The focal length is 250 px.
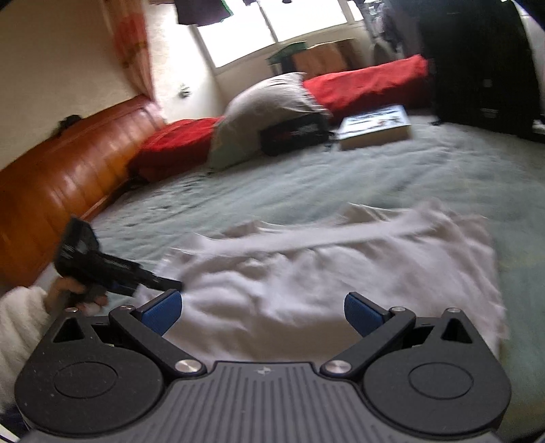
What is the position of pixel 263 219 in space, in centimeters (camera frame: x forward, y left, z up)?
(41.3, 0.1, 2.3)

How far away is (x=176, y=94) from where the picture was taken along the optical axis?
76.65 inches

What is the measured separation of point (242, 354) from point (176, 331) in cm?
9.3

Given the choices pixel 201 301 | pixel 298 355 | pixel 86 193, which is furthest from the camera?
pixel 86 193

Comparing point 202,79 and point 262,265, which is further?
point 202,79

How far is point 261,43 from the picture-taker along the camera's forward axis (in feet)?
6.782

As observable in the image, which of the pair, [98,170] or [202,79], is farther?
[202,79]

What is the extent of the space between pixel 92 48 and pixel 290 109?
5.309 feet

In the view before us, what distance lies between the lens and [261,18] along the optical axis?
188.9 cm

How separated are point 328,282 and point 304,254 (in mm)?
58

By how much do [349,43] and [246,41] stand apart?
4.070 ft

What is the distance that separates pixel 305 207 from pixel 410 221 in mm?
177

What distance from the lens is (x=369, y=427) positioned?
3.5cm

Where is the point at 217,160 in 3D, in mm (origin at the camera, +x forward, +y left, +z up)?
(832, 157, 252)

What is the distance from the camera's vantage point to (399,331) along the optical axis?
69mm

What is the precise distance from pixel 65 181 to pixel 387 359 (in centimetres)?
146.8

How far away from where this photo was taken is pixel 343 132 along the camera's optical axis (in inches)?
23.57

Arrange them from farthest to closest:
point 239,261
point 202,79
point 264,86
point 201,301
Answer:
point 202,79 → point 264,86 → point 239,261 → point 201,301

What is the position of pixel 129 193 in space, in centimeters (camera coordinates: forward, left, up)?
(128.0, 75.7, 23.1)

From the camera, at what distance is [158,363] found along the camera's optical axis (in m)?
0.058

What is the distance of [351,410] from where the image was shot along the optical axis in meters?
0.041

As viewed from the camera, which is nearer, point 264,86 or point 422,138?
point 422,138

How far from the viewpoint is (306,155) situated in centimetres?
61.4
